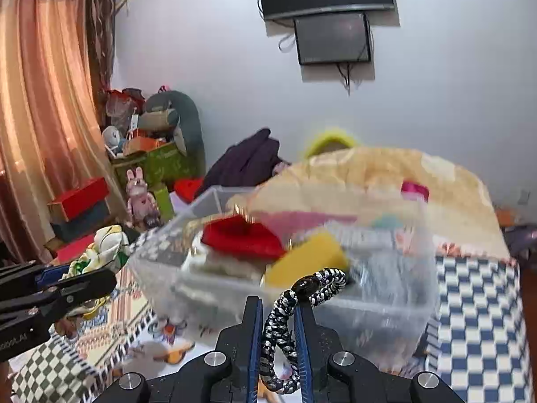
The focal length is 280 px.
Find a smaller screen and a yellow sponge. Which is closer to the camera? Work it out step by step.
Smaller screen: at (334, 39), depth ~ 113.8 cm
Yellow sponge: at (305, 263), depth ~ 19.9 cm
Comparison: 19.9 < 113.8
Closer to the camera: yellow sponge
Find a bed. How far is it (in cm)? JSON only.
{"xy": [482, 323], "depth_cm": 19.2}
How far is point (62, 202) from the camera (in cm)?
87.7
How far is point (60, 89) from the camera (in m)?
1.224
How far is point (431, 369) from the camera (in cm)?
17.5
